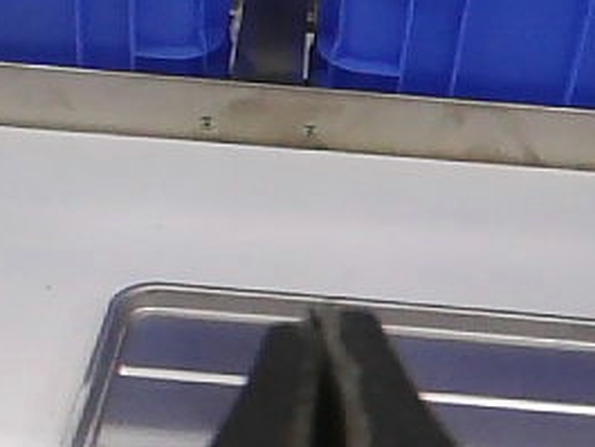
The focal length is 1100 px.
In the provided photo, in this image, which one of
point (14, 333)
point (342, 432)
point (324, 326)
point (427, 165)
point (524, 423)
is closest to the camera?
point (342, 432)

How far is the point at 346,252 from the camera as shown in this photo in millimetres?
517

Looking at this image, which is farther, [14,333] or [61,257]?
[61,257]

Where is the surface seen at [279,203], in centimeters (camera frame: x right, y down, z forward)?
(-0.9, -1.0, 55.0)

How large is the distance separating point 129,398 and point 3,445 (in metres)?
0.05

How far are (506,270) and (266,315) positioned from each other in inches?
4.71

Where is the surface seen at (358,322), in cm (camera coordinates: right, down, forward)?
(0.6, 1.0, 11.0)

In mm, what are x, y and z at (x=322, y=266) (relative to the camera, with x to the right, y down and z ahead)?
(11, 19, 506)

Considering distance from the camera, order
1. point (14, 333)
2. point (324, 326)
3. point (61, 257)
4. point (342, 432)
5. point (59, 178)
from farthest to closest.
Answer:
point (59, 178)
point (61, 257)
point (14, 333)
point (324, 326)
point (342, 432)

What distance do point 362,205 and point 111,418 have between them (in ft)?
0.65

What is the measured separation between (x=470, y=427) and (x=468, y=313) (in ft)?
0.22

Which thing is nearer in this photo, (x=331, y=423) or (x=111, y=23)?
(x=331, y=423)

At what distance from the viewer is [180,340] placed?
447 mm

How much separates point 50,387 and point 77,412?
0.02 metres

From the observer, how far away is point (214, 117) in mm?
600

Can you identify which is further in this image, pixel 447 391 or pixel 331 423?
pixel 447 391

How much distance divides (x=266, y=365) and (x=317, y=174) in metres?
0.48

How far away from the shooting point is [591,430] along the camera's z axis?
420 mm

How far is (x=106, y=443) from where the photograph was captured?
394 millimetres

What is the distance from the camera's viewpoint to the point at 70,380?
0.43m

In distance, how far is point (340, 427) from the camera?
0.09 meters

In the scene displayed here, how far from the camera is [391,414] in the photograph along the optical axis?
94mm

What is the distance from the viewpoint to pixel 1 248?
0.50 metres
